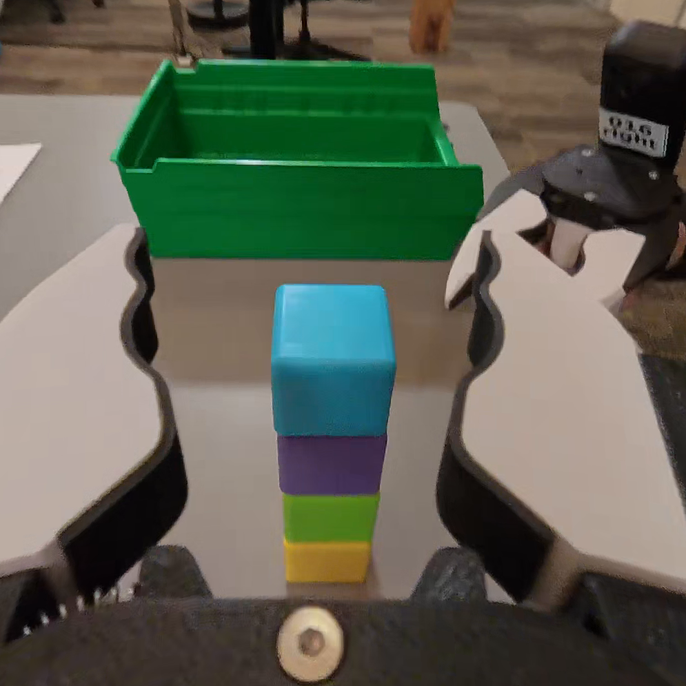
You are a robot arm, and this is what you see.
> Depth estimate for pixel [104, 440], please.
roughly 75 millimeters
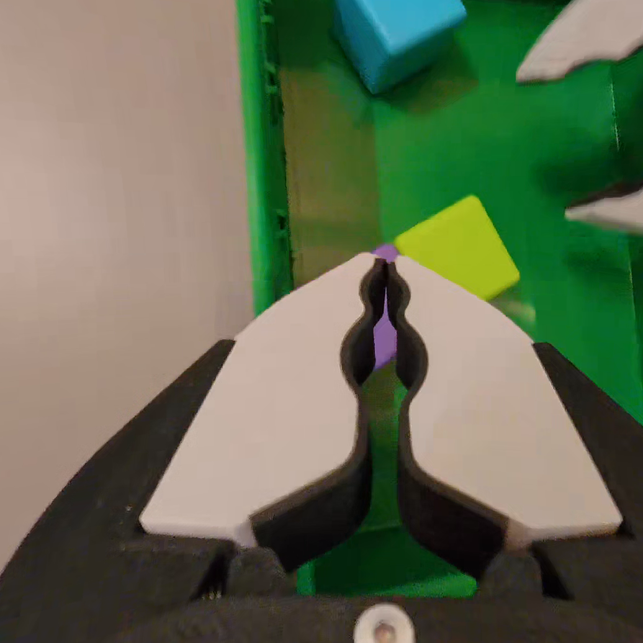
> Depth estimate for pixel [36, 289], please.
roughly 227 millimeters
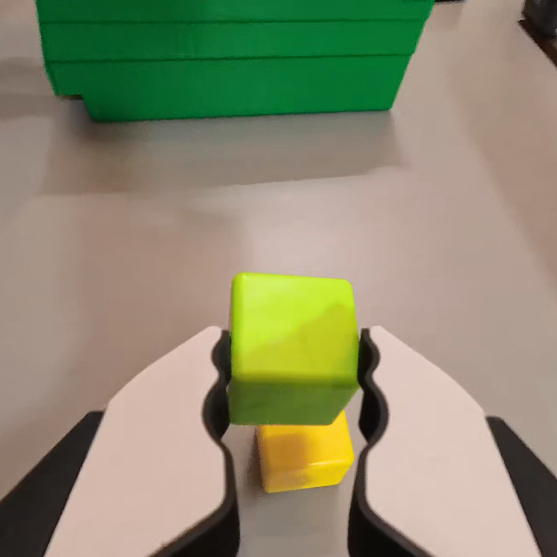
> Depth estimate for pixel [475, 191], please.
roughly 379 millimeters
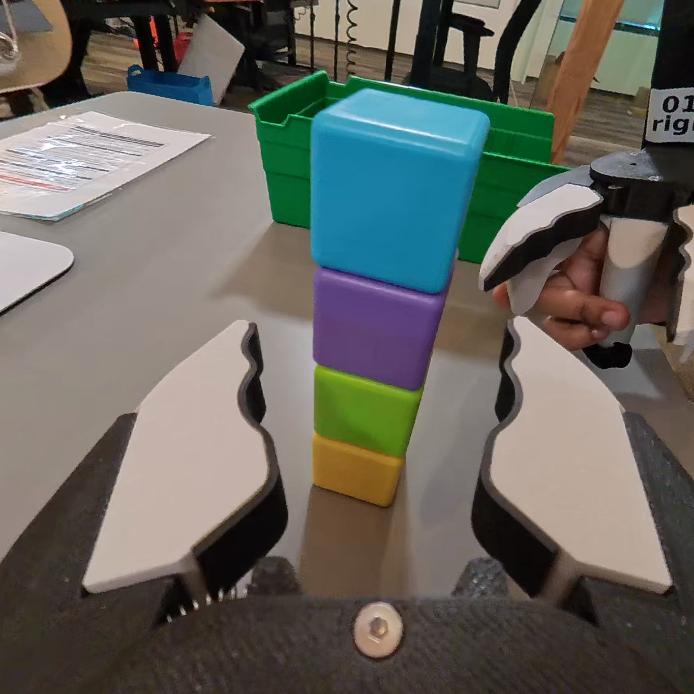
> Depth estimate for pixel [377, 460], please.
roughly 177 millimeters
